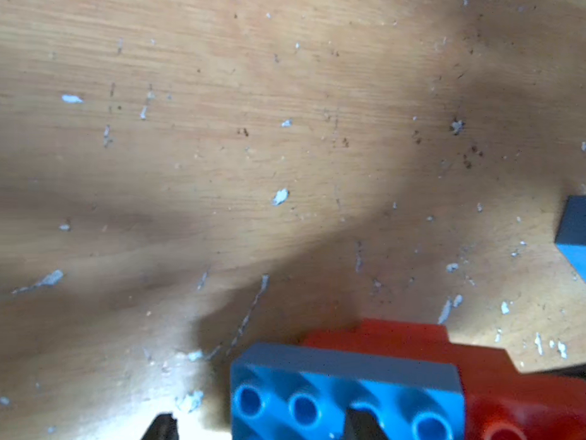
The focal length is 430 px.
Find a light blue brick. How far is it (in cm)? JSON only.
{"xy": [297, 388], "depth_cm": 12.0}
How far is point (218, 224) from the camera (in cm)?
14.1
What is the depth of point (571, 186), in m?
0.252
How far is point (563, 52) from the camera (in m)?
0.250
